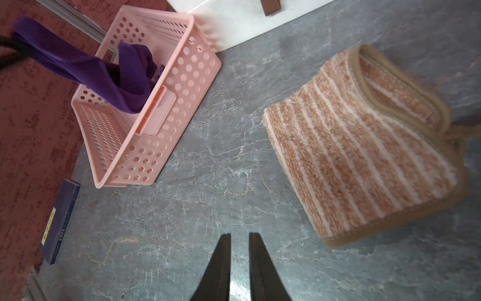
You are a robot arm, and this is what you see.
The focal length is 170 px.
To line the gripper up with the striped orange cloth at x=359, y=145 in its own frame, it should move 4.1 inches to the right and 1.0 inches up.
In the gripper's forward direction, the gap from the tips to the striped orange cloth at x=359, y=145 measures 2.7 inches.
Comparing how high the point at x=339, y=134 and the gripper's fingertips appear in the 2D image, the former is higher.
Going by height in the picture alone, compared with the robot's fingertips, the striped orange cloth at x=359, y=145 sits higher.
